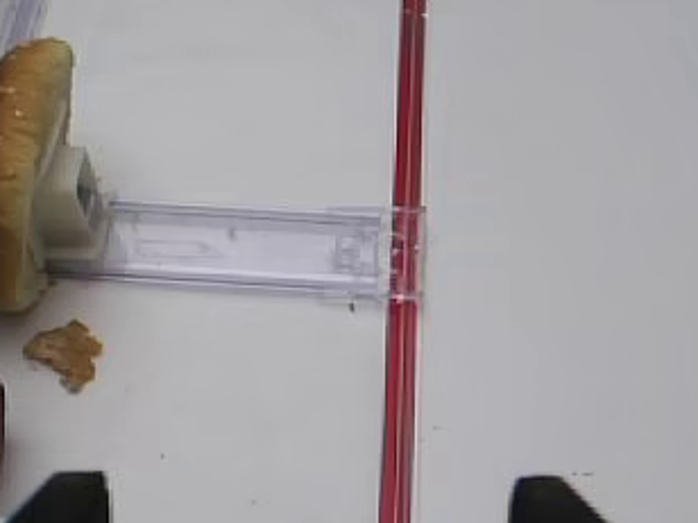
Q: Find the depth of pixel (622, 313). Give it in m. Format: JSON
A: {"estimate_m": 0.372}
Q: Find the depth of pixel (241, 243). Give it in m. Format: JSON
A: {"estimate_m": 0.383}
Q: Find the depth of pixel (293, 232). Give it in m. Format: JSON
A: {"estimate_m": 0.386}
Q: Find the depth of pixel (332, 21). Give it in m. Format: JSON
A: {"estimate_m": 0.446}
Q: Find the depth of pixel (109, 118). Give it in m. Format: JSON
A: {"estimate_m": 0.414}
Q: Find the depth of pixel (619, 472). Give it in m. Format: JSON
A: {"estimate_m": 0.341}
